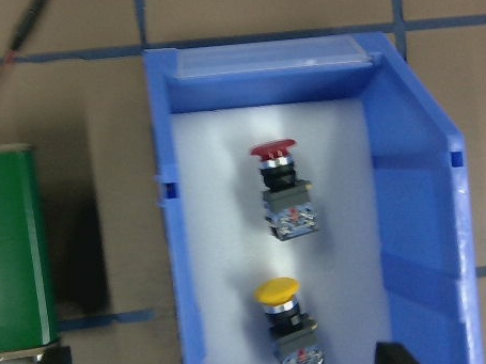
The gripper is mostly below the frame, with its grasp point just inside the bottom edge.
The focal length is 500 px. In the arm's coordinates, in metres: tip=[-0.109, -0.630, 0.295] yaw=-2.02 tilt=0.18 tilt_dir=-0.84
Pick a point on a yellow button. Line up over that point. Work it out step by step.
Yellow button: pixel (278, 290)
Where the gripper would land: (187, 280)
Offset right in the image ~ 0.077 m
Offset up in the image ~ -0.023 m
Image right, in the arm's axes = (cos(yaw), sin(yaw)) = (cos(-2.02), sin(-2.02)) = (-0.434, -0.901)
Image up, in the arm's axes = (-sin(yaw), cos(yaw)) = (0.901, -0.434)
Move = offset right * image right + offset up * image up = 0.077 * (-0.434, -0.901) + (-0.023) * (0.901, -0.434) = (-0.054, -0.059) m
Target = tip + move = (-0.109, -0.630) + (-0.054, -0.059) = (-0.163, -0.689) m
Length of the move = sqrt((-0.054)**2 + (-0.059)**2) = 0.080 m
Lined up before moving (within 0.02 m)? 0.080 >= 0.02, so no
